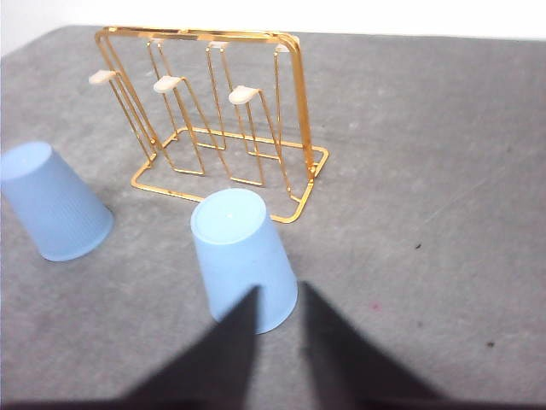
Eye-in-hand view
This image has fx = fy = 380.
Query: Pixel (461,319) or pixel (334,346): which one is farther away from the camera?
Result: pixel (461,319)
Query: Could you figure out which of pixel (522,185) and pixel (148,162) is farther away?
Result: pixel (148,162)
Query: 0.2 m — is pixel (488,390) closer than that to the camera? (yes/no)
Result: No.
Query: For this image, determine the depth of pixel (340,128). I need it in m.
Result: 0.508
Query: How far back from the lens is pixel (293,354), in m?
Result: 0.310
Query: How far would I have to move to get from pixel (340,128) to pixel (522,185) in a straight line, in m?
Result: 0.217
